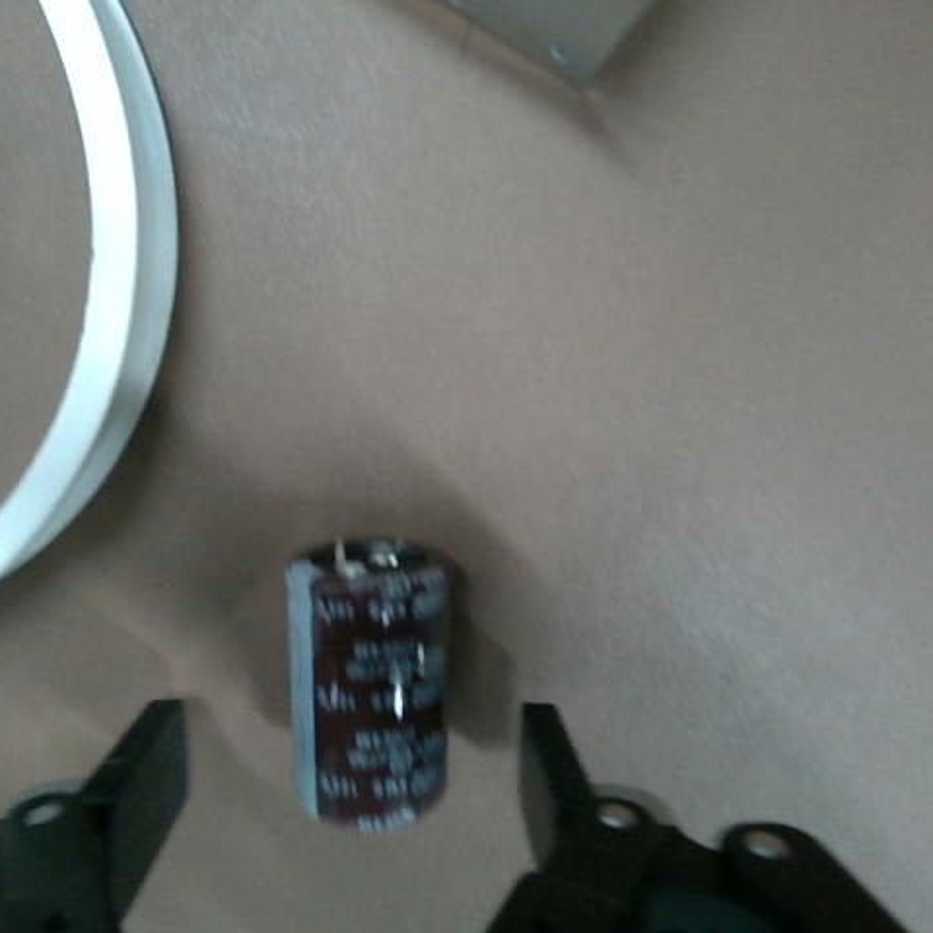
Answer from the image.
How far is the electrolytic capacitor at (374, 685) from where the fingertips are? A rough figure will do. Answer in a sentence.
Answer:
The gap from the gripper tips to the electrolytic capacitor at (374, 685) is around 4cm.
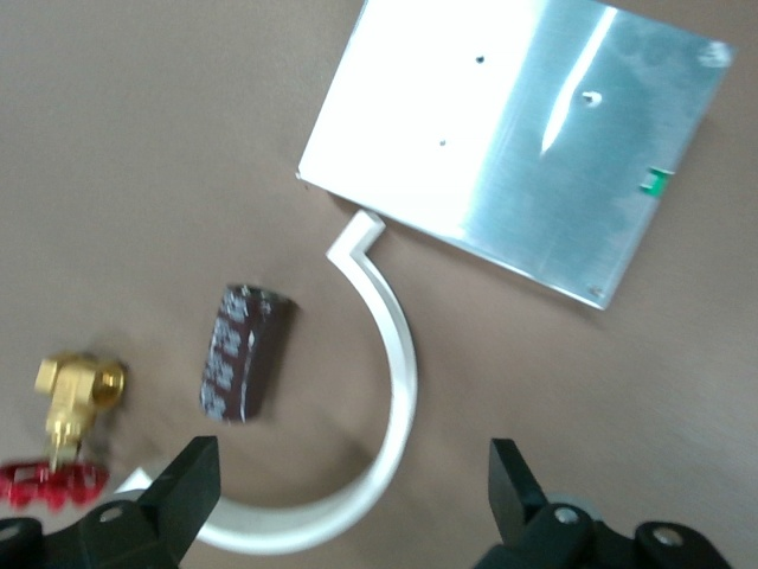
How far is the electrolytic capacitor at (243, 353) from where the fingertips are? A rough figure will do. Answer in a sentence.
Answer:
The gap from the gripper tips to the electrolytic capacitor at (243, 353) is around 8cm.
